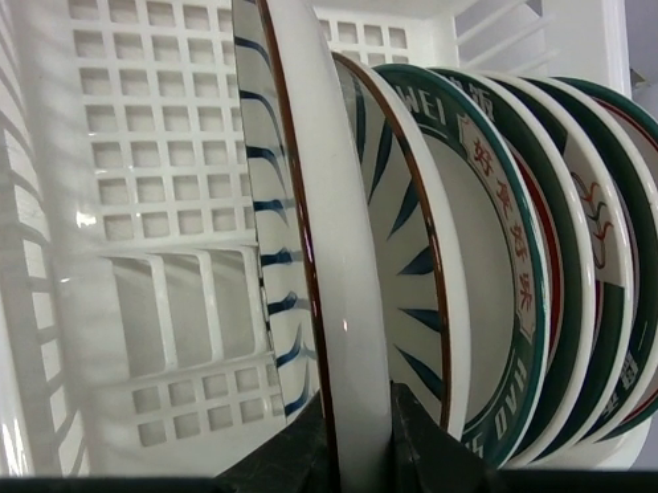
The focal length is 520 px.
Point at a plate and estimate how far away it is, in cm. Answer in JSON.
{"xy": [482, 179], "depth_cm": 19.9}
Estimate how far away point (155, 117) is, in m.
0.294
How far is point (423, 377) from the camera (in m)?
0.167
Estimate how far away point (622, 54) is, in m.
0.271
